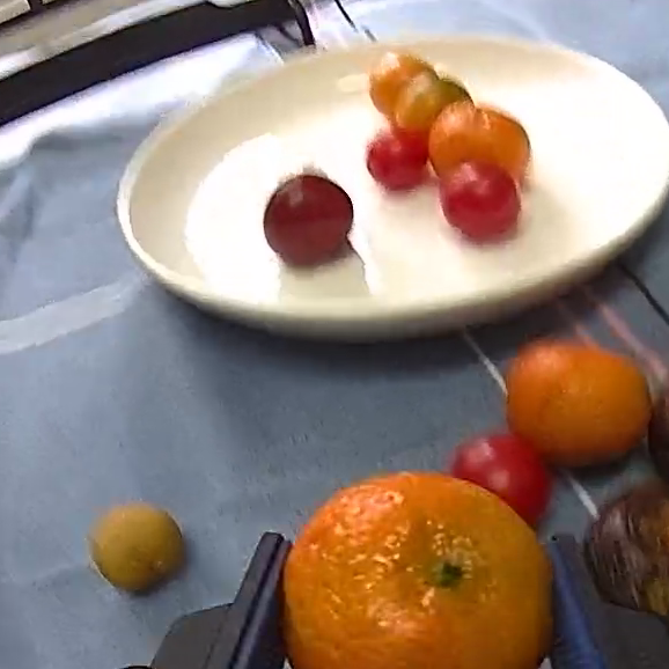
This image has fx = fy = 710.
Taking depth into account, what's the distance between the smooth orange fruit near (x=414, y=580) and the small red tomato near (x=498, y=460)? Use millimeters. 104 millimeters
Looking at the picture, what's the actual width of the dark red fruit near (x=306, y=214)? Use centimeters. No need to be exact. 4 centimeters
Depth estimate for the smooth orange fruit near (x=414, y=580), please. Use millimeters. 95 millimeters
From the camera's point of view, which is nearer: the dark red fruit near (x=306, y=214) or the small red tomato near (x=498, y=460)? the small red tomato
